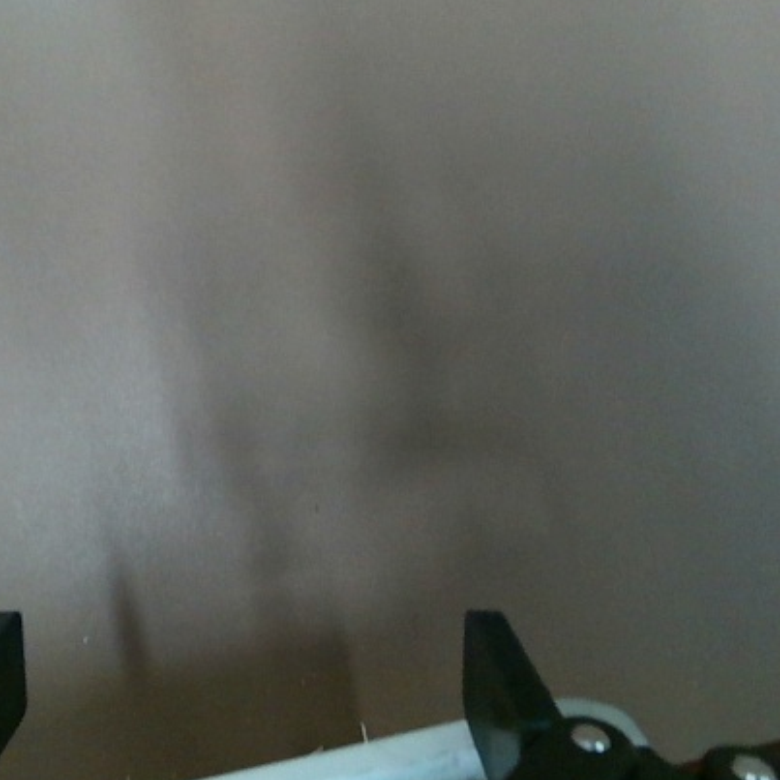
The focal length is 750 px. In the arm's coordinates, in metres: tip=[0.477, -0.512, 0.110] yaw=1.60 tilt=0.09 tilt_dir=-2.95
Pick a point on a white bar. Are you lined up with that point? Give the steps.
White bar: at (306, 771)
Spot straight below the gripper: (271, 515)
Error right in the picture ≈ 0.013 m
Error up in the picture ≈ -0.037 m
Picture right, in the arm's axes = (cos(yaw), sin(yaw)) = (cos(1.60), sin(1.60)) = (-0.029, 1.000)
Picture up, in the arm's axes = (-sin(yaw), cos(yaw)) = (-1.000, -0.029)
Move = error right * picture right + error up * picture up = 0.013 * (-0.029, 1.000) + (-0.037) * (-1.000, -0.029) = (0.037, 0.014) m
New position = tip + move = (0.477, -0.512) + (0.037, 0.014) = (0.514, -0.498) m
Distance to move = sqrt(0.037^2 + 0.014^2) = 0.040 m
Lined up (within 0.02 m)? 0.040 >= 0.02, so no
